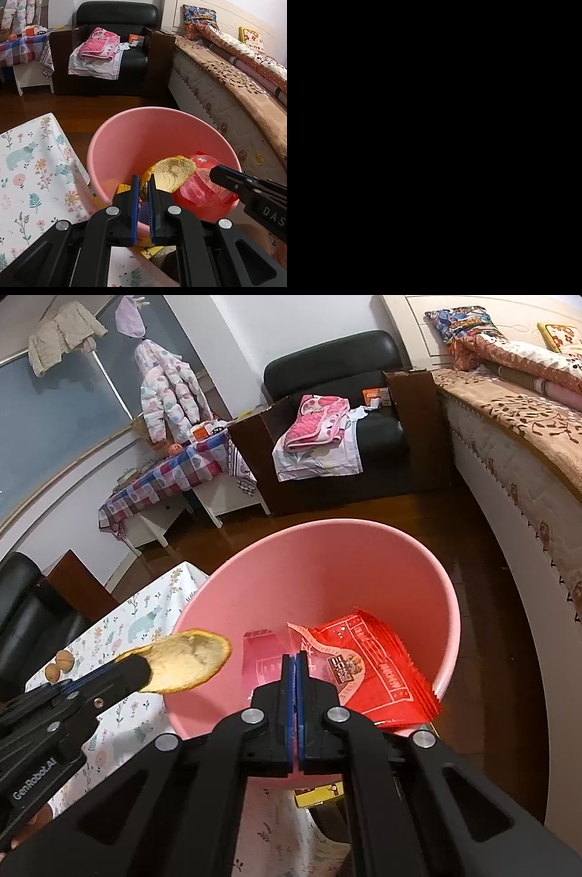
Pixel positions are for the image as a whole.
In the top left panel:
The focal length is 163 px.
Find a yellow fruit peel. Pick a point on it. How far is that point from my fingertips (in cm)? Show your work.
Where the fingertips would meet: pixel (143, 181), depth: about 13.1 cm
Yellow fruit peel: pixel (173, 173), depth: about 13.8 cm
Forward = object depth - fingertip depth = 13.8 - 13.1 = 0.7 cm
Right of the fingertips: about 2.6 cm
Down from the fingertips: about -0.4 cm
Distance = sqrt(forward^2 + right^2 + down^2) = sqrt(0.7^2 + 2.6^2 + (-0.4)^2) = 2.7 cm
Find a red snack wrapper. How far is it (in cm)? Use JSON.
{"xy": [206, 184], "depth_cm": 17.2}
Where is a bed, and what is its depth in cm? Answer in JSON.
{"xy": [264, 96], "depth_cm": 51.7}
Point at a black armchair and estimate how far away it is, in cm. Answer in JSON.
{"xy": [134, 60], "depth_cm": 105.0}
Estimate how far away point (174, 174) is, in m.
0.138
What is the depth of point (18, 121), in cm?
93.4
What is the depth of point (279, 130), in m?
0.369
